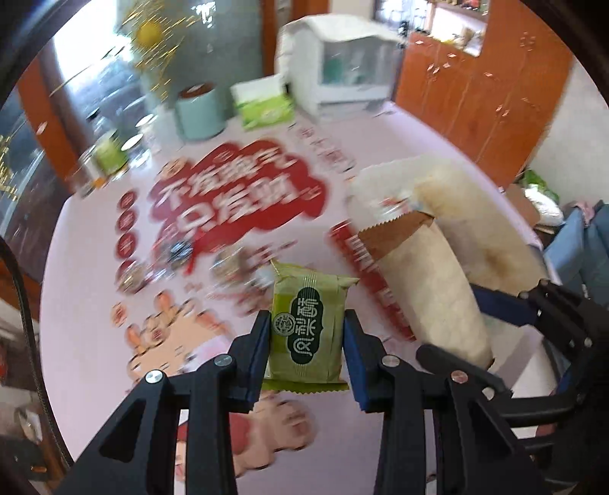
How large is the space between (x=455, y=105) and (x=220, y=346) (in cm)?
212.7

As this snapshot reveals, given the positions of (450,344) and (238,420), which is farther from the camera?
(238,420)

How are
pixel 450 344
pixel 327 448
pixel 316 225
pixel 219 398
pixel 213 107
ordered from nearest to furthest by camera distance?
1. pixel 219 398
2. pixel 450 344
3. pixel 327 448
4. pixel 316 225
5. pixel 213 107

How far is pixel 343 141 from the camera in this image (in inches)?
19.20

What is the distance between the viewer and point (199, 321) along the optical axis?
0.910ft

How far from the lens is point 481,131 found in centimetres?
119.6

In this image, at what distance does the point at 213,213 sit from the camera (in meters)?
0.369

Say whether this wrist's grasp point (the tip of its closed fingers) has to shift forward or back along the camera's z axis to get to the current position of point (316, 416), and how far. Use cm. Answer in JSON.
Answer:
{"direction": "forward", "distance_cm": 9.3}

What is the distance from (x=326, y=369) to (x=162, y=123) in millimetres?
584

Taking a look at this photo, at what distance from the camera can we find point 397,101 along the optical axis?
5.778 ft

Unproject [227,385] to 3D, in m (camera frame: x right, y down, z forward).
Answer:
(-0.026, 0.044, 0.070)

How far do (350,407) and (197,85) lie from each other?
0.694 metres

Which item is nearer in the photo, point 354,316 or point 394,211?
point 354,316

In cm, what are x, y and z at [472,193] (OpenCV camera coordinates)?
(30.8, -11.7, 33.2)

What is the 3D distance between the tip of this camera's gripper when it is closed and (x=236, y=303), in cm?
18.5

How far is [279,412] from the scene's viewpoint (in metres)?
0.226

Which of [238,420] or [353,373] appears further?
[238,420]

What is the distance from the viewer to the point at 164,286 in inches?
11.80

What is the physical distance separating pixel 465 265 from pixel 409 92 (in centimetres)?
214.8

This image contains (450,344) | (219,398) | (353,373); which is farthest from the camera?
(450,344)

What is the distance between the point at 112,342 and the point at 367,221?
0.415m

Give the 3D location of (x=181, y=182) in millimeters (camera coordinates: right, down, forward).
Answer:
(-246, -154, 413)

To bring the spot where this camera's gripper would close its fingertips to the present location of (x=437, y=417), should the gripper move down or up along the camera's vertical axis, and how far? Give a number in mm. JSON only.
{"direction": "down", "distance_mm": 20}

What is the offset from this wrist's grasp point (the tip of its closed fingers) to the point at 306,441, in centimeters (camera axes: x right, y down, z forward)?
(0.4, 17.5, 7.7)

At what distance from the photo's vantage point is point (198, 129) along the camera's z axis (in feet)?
1.511

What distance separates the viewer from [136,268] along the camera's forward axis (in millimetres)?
290

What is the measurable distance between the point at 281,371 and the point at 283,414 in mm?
175
